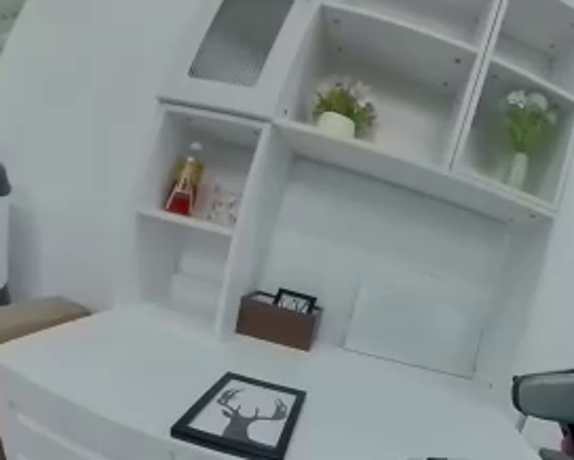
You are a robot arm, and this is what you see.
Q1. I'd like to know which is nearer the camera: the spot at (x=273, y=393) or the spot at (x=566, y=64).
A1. the spot at (x=273, y=393)

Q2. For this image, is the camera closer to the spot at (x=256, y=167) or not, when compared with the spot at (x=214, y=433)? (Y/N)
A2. N

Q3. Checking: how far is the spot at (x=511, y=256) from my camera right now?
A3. about 29 inches

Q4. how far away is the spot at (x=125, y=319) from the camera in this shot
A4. about 30 inches

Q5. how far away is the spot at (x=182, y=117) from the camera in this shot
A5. about 33 inches

